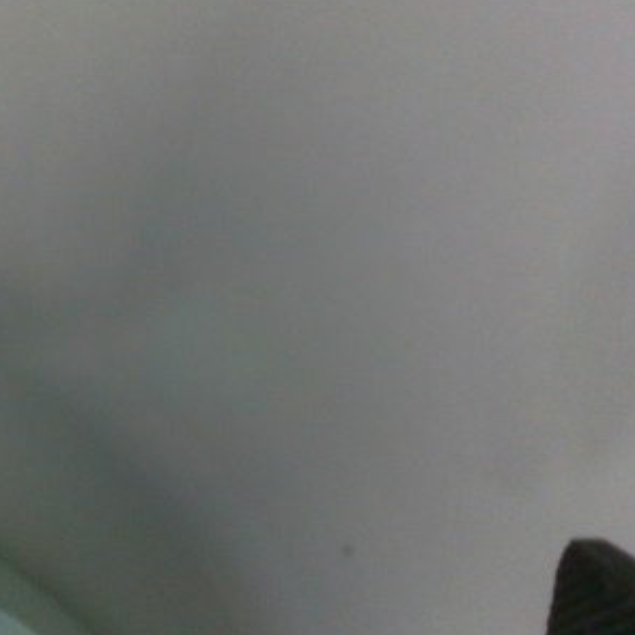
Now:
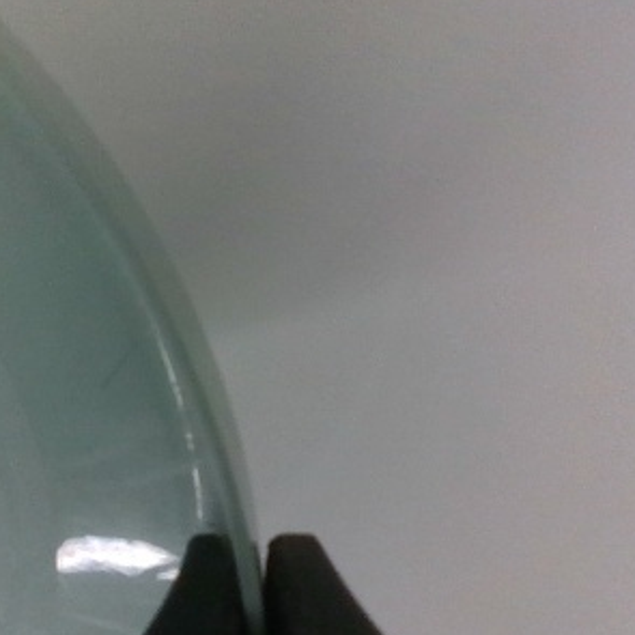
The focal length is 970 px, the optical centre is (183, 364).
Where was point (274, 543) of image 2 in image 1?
on the gripper
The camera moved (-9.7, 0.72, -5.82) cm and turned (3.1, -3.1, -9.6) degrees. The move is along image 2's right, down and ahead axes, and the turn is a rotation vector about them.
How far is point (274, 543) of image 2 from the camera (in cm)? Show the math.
Match in image 1: it moves with the camera, so can't triangulate
Depth by eye: about 11.7 cm
